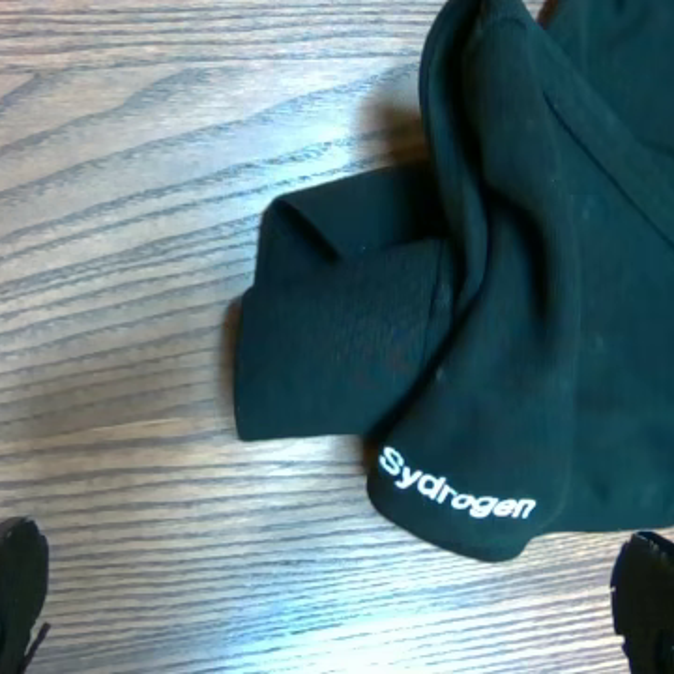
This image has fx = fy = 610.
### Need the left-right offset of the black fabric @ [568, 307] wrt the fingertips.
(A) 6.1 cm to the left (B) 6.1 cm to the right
B

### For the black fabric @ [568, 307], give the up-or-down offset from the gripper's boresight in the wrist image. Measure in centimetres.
1.1 cm up

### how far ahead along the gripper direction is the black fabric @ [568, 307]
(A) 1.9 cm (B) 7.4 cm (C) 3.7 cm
B

